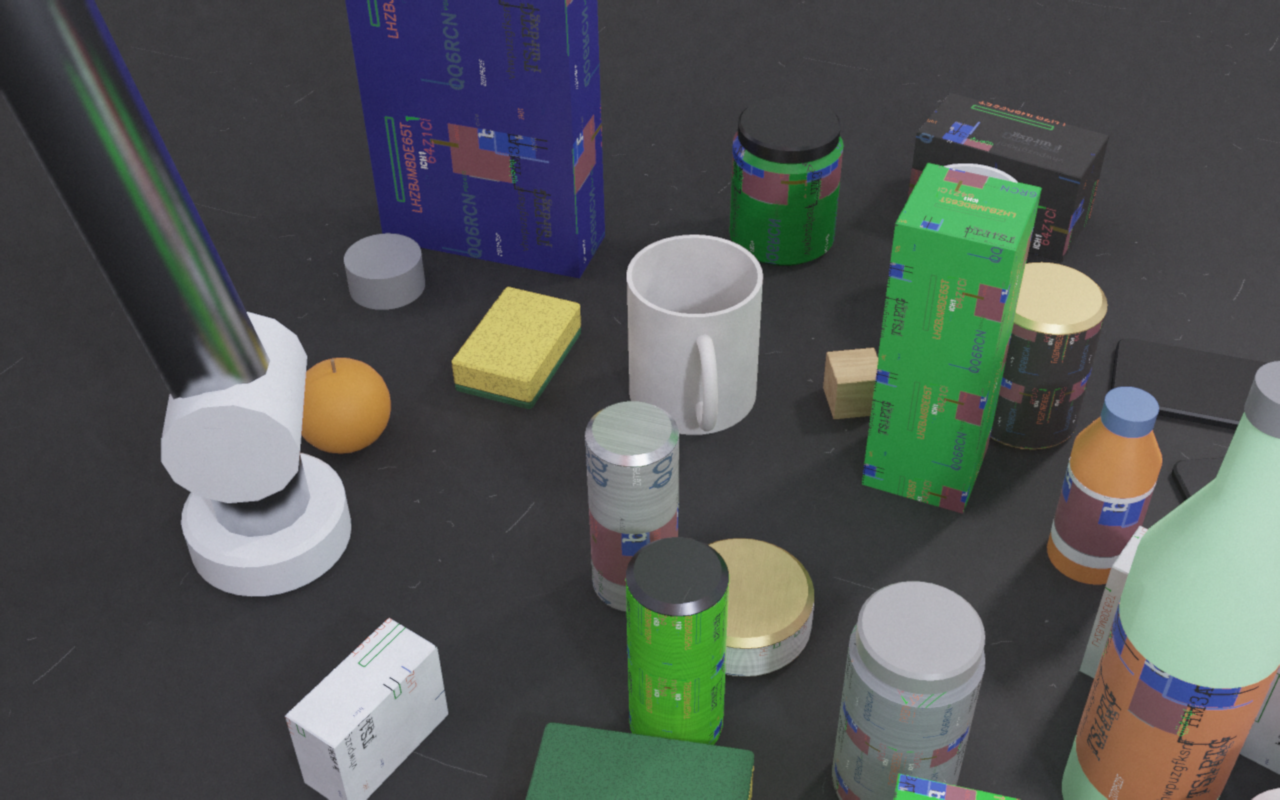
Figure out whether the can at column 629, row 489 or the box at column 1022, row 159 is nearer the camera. the can
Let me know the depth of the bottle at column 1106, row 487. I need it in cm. 84.8 centimeters
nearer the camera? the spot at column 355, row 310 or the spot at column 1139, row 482 the spot at column 1139, row 482
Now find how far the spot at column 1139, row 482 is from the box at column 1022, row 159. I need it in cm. 36.0 centimeters
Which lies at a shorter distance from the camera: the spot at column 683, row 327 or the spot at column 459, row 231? the spot at column 683, row 327
